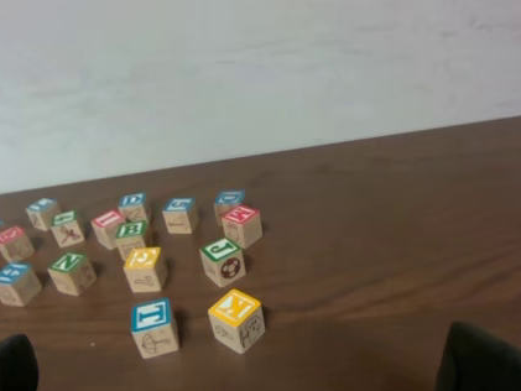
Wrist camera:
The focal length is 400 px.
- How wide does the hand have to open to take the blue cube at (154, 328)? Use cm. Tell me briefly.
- The real-world width of the blue cube at (154, 328) is close to 3.3 cm.
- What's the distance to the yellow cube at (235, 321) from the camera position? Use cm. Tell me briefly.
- The distance between the lens and the yellow cube at (235, 321) is 29.1 cm.
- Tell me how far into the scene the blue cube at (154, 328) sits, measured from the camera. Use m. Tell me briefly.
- Along the camera's viewing axis, the blue cube at (154, 328) is 0.298 m out.
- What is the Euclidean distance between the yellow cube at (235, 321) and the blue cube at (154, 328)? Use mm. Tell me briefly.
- Straight-line distance, the yellow cube at (235, 321) to the blue cube at (154, 328): 62 mm.
